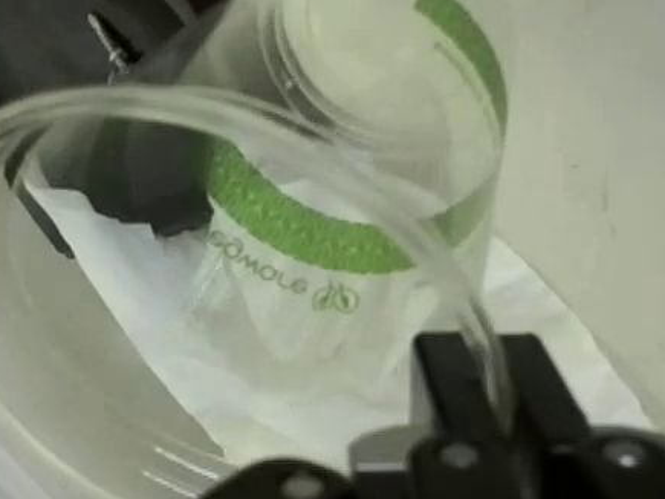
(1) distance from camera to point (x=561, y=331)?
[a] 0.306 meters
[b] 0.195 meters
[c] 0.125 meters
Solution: [a]
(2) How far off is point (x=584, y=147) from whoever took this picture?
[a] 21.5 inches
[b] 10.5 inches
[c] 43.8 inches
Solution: [b]
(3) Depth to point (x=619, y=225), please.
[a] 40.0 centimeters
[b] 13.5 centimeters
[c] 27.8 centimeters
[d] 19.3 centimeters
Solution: [c]
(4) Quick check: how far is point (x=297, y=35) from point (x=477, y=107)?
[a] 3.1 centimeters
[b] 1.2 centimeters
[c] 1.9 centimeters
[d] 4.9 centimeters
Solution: [a]
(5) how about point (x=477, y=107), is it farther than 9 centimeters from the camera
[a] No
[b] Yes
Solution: [b]
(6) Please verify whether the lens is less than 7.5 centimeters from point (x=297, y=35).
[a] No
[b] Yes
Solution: [a]
